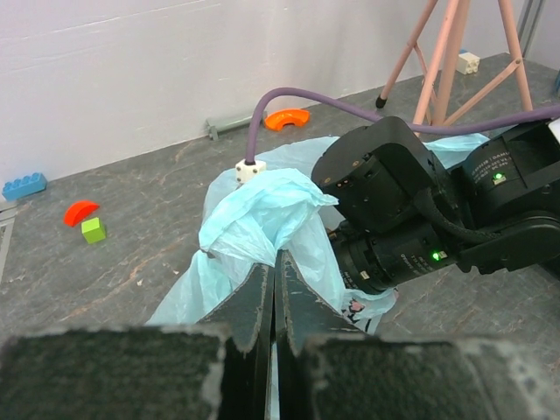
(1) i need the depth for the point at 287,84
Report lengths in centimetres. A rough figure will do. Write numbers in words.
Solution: Seventy-five centimetres.
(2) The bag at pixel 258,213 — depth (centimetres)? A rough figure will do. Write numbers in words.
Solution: Thirteen centimetres.
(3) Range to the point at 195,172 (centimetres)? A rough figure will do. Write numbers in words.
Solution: Sixty-six centimetres.
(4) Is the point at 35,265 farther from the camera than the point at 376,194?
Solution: Yes.
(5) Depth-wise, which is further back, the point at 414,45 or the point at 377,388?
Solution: The point at 414,45.
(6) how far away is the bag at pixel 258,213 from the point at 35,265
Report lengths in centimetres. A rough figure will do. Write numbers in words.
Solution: Fifty-three centimetres.
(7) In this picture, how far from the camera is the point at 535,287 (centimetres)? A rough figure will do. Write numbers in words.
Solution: Forty-two centimetres.
